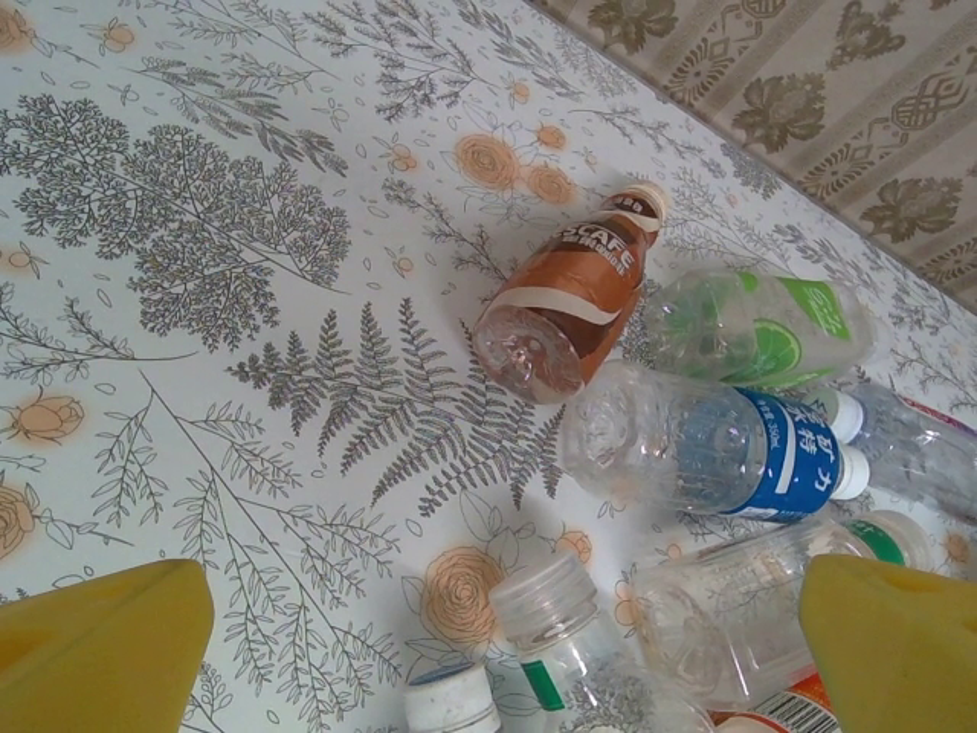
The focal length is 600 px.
From the wrist camera view, is the brown bottle on the gripper's left side? Answer yes or no. no
